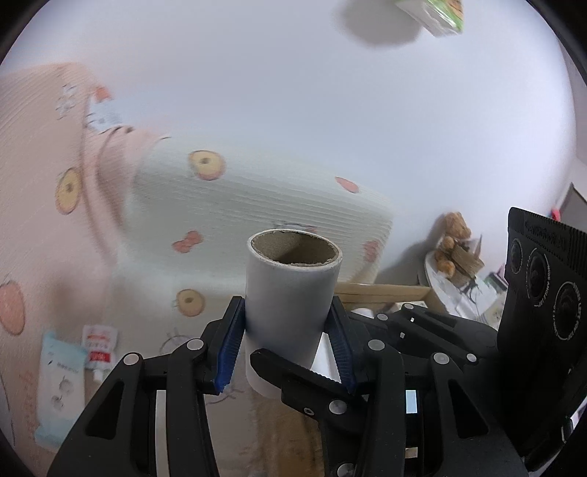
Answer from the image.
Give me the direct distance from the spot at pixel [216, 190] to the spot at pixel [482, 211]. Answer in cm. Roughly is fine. 110 centimeters
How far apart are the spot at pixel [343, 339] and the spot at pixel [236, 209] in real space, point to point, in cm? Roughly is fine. 31 centimeters
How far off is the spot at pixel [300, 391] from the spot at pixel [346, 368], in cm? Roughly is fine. 2 centimeters
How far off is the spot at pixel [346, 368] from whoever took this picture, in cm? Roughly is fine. 7 centimeters
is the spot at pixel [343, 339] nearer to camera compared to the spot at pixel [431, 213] yep
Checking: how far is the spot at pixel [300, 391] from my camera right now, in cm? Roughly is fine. 7 centimeters
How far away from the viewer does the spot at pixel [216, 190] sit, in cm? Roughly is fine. 33 centimeters
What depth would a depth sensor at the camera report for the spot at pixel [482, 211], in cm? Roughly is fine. 75 centimeters
